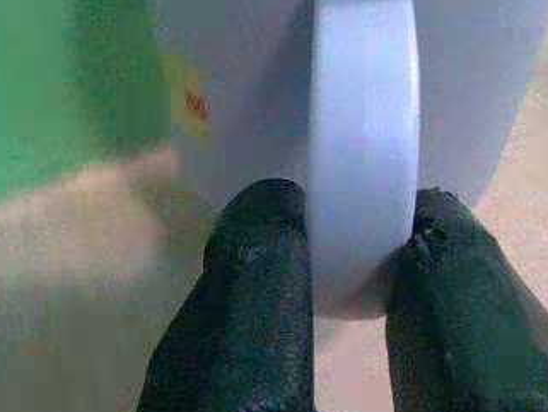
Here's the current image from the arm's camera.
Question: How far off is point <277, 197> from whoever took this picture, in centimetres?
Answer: 8.8 cm.

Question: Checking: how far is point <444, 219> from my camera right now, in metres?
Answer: About 0.081 m from the camera.

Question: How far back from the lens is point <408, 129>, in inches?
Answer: That's 3.1 in.

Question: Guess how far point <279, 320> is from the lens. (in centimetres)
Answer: It's about 6.8 cm away.

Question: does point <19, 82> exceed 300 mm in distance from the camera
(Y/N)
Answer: N

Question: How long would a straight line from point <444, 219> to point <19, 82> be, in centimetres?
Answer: approx 14.3 cm

